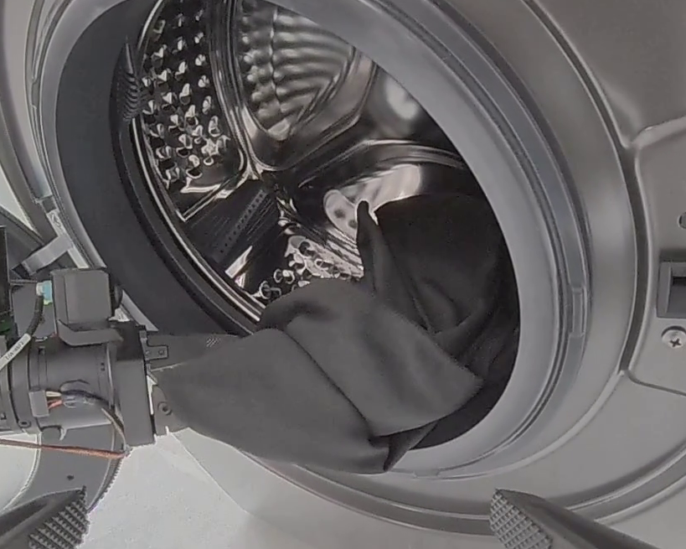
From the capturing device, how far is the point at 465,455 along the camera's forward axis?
0.708 ft

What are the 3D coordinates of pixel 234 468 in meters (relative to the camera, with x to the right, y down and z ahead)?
(-0.118, 0.221, 0.458)

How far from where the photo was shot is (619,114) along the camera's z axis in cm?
9.6

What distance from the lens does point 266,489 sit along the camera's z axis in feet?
1.482

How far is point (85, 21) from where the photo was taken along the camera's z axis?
15.0 cm

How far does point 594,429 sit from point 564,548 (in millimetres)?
109

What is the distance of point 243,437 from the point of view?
0.208 metres

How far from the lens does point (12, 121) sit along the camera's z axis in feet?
0.784

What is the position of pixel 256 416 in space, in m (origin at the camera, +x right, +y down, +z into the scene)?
(-0.042, 0.071, 0.207)

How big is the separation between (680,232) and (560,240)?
34 millimetres

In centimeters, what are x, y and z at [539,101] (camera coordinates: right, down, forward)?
(5.1, -4.4, 10.5)

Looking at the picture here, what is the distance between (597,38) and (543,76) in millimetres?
17

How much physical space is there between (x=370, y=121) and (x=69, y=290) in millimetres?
335

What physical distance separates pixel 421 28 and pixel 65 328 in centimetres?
21.0

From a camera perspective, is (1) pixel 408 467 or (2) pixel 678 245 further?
(1) pixel 408 467

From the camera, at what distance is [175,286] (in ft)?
1.125

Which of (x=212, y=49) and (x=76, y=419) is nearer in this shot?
(x=76, y=419)

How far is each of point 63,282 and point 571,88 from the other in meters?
0.229

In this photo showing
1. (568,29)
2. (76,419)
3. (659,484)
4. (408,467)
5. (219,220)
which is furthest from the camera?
(219,220)

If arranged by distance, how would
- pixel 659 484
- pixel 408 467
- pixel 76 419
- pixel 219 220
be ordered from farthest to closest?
1. pixel 219 220
2. pixel 408 467
3. pixel 76 419
4. pixel 659 484

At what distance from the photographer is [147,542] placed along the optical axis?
0.610m

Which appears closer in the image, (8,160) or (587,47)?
(587,47)

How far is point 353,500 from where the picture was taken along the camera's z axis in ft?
1.092
